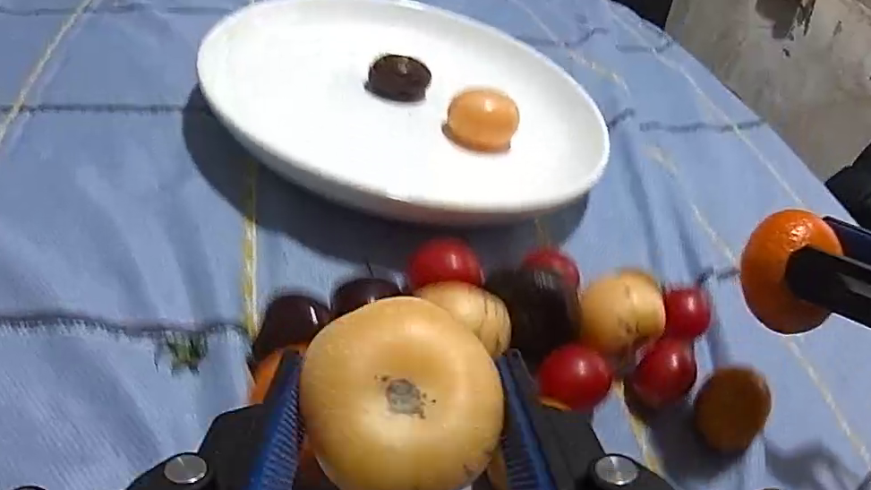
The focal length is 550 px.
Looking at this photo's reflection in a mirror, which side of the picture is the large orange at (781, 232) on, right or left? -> Left.
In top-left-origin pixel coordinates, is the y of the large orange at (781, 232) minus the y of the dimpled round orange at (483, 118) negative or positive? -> Positive.
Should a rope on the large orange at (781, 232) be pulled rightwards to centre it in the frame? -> No.
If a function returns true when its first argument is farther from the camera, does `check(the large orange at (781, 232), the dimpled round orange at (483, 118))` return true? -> No.
